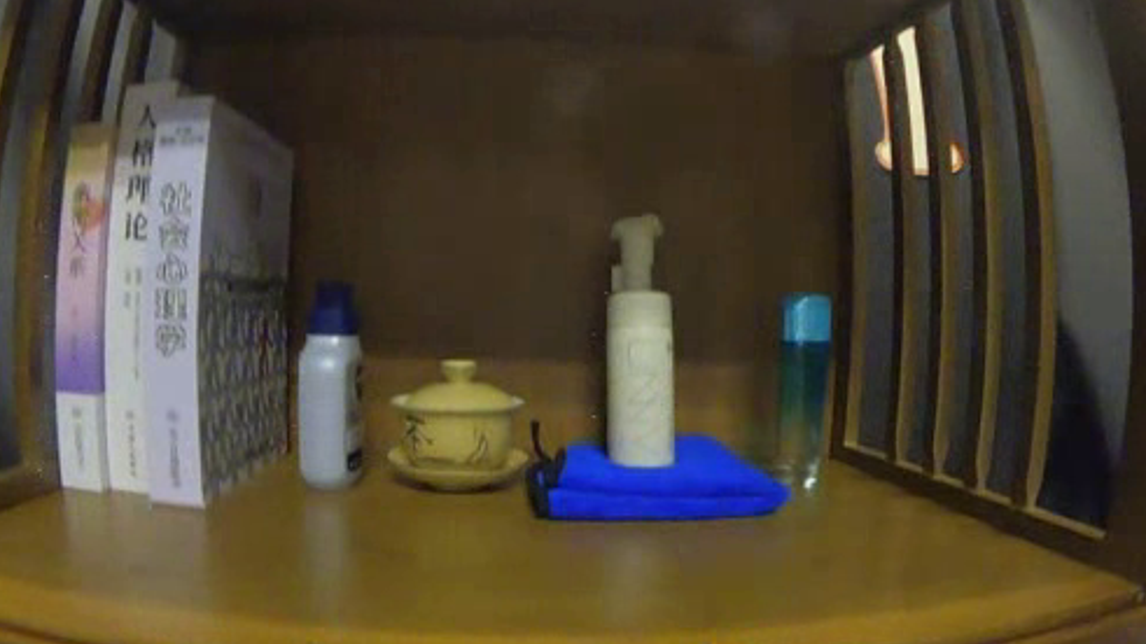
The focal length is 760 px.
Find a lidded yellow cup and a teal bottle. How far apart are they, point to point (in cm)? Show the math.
Lidded yellow cup: pixel (460, 423), depth ≈ 43.6 cm
Teal bottle: pixel (804, 386), depth ≈ 47.4 cm
Difference across the image ≈ 22.1 cm
Depth difference = 47.4 - 43.6 = 3.8 cm
Straight-line distance = √(difference across the image² + depth difference²) = √(22.1² + 3.8²) = 22.4 cm
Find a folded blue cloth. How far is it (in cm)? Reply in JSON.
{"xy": [659, 481], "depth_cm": 40.8}
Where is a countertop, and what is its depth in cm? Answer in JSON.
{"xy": [493, 589], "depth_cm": 29.7}
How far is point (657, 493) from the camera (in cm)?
40.0
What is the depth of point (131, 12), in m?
0.424
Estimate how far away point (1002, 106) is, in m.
0.352
